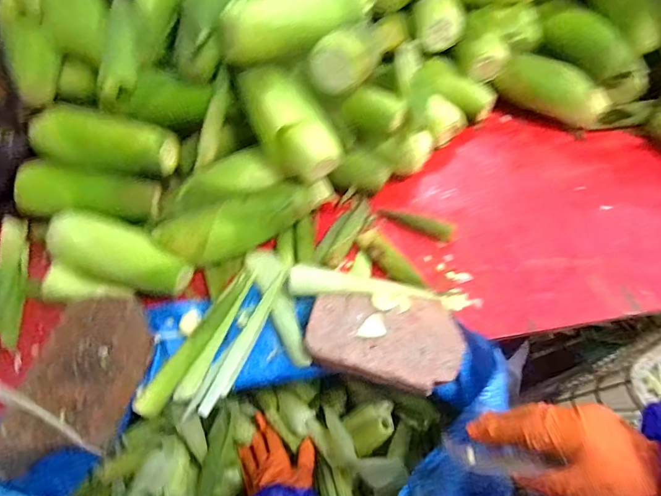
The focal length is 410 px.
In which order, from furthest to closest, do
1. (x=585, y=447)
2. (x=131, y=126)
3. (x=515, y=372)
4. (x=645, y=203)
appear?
(x=515, y=372) → (x=645, y=203) → (x=131, y=126) → (x=585, y=447)

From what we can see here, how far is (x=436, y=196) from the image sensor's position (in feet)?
2.08

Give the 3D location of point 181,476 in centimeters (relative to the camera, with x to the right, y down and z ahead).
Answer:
(-21.3, 32.8, 59.3)

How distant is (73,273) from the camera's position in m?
0.53

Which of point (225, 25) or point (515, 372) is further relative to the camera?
point (515, 372)

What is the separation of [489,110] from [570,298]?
0.34 m

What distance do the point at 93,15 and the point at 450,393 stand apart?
697 mm

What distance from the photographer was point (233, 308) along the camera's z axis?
1.731 ft

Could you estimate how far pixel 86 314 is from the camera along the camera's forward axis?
498 mm

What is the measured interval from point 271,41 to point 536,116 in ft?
1.51

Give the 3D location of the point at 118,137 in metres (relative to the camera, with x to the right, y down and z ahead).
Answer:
(-0.257, -0.134, 0.502)

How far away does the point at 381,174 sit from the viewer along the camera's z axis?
60.8 centimetres

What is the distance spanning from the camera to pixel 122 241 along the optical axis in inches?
20.57

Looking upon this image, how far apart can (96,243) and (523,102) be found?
2.309 feet

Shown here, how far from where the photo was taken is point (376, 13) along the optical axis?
652 mm

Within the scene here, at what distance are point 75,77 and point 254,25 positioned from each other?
0.929 feet

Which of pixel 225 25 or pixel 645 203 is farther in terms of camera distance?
pixel 645 203

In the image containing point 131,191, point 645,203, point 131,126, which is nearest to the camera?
point 131,126

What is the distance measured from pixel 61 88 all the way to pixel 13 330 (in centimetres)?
34.4

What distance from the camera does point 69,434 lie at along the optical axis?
42.3 centimetres

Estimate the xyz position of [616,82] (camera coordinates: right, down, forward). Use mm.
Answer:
(439, -254, 634)

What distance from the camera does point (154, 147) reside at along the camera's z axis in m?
0.53

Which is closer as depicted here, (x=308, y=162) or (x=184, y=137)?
(x=308, y=162)
